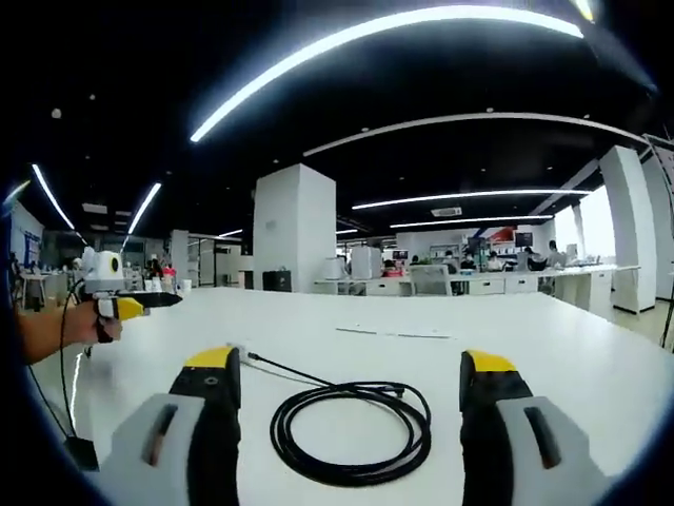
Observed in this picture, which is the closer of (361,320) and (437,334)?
(437,334)

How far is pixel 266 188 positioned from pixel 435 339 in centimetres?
377.0

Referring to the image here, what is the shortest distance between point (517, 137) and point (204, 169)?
5166mm

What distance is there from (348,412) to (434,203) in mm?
5403

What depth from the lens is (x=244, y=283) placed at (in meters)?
3.911

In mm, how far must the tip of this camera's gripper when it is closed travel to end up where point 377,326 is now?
476

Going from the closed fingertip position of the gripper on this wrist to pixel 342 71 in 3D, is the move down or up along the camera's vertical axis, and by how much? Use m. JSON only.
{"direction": "up", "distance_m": 1.908}

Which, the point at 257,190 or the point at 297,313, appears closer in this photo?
the point at 297,313

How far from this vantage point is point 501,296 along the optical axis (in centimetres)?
82.4

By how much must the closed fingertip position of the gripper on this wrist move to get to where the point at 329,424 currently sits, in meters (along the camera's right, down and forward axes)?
(-0.033, 0.118, 0.055)

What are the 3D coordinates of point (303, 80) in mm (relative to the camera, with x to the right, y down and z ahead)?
(-480, -1831, 1738)

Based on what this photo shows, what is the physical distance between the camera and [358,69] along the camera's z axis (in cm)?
161.5

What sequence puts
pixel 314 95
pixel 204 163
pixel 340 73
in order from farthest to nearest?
pixel 204 163 → pixel 314 95 → pixel 340 73

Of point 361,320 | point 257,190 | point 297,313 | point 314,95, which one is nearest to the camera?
point 361,320

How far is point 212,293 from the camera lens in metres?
1.343

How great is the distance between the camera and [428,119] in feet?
7.431

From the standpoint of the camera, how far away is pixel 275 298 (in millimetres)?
1191

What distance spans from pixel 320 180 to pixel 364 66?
230.1 cm

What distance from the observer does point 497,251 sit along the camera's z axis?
4974mm

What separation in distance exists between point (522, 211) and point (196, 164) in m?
7.626

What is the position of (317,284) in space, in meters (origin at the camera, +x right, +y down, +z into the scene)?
(-0.489, 0.410, 3.316)

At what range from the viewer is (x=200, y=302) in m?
0.967

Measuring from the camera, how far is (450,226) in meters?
5.293

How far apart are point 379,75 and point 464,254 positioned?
4.848m

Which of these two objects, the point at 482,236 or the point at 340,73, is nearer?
the point at 340,73

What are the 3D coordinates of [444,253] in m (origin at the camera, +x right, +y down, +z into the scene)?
(2.394, -0.085, 5.267)

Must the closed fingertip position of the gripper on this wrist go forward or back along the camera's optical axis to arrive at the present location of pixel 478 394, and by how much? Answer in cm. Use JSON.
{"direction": "back", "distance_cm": 6.0}
